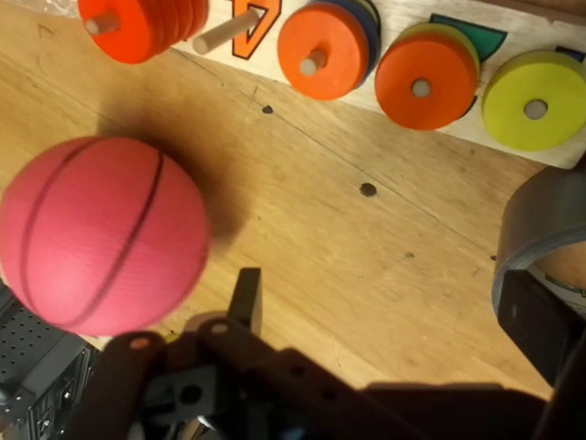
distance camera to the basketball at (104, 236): 24 cm
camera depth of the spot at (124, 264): 24 cm
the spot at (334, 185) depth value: 27 cm
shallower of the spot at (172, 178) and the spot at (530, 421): the spot at (530, 421)
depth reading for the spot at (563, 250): 23 cm
